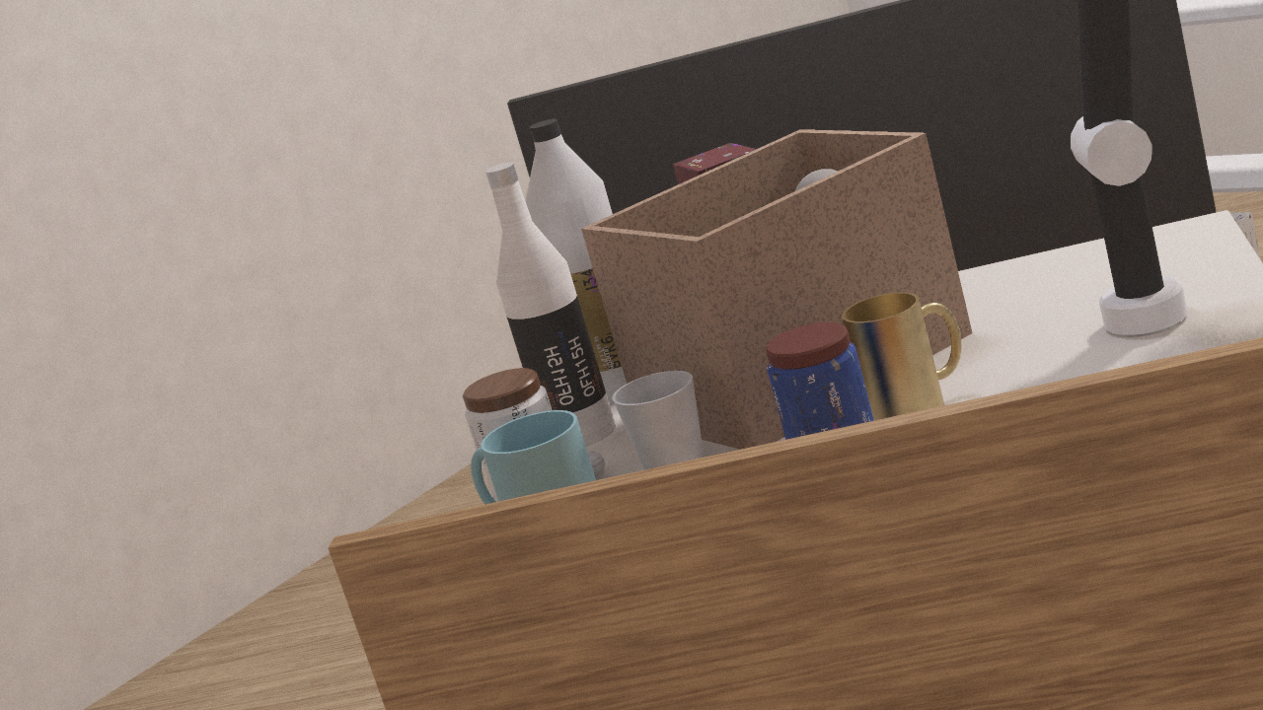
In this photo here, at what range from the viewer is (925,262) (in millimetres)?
1996

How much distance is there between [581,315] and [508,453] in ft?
0.997

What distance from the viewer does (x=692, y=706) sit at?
152.2 cm

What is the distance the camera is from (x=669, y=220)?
80.53 inches

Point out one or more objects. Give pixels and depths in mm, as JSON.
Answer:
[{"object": "bottle", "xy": [547, 312], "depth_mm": 1998}, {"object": "mug", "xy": [899, 352], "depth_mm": 1825}]

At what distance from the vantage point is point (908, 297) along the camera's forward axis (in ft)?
6.119

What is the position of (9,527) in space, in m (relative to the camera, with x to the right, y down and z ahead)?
(-1.262, 0.349, 3.986)

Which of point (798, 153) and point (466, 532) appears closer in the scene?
point (466, 532)

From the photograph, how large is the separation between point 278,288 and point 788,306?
8.918 ft

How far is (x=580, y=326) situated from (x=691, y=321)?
16.7 cm

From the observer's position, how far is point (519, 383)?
1875mm

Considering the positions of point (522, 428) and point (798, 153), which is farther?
point (798, 153)

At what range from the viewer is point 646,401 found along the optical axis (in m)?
1.909

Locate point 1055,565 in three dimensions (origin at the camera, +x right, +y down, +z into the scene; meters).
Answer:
(0.312, 0.155, 1.449)

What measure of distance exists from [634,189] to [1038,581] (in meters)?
1.117

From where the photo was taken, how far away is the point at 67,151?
4.060 meters

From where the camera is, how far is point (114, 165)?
414.0 cm

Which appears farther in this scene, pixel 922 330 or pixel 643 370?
pixel 643 370
